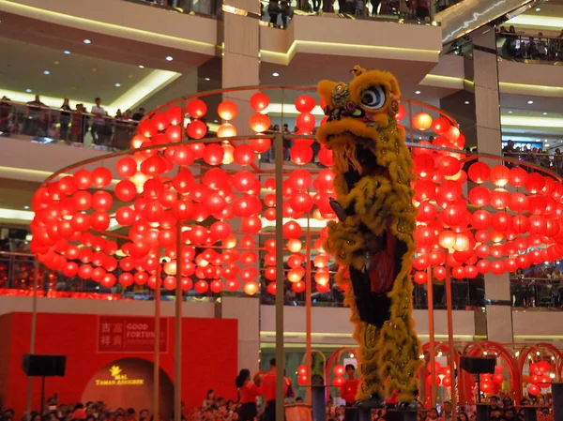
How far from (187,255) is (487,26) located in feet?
28.3

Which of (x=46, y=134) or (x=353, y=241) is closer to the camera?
(x=353, y=241)

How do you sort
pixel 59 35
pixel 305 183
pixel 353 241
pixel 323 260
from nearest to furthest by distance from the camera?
pixel 353 241, pixel 305 183, pixel 323 260, pixel 59 35

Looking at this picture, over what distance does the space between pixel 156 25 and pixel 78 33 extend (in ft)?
4.79

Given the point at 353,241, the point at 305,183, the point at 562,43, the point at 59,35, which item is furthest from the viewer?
the point at 562,43

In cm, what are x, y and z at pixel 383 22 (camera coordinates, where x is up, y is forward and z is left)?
(376, 1636, -204)

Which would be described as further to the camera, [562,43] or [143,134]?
[562,43]

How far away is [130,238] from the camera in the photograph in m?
10.4

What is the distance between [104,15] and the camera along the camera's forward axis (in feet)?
49.8

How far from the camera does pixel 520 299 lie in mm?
18062

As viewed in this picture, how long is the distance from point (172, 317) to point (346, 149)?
25.9 ft

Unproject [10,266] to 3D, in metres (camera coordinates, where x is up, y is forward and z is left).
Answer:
(-0.93, 13.51, 4.48)

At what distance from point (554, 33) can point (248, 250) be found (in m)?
12.1

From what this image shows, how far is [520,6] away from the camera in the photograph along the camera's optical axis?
15312 mm

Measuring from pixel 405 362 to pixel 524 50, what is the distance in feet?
49.6

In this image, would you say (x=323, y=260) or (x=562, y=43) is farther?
(x=562, y=43)

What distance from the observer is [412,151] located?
8.72m

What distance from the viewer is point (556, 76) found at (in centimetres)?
1900

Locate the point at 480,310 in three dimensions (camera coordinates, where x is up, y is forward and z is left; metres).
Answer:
(-2.16, 17.55, -4.29)

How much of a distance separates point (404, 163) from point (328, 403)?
6.57 metres

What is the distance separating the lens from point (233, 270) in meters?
12.7

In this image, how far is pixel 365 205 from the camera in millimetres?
5852

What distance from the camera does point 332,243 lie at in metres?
5.99
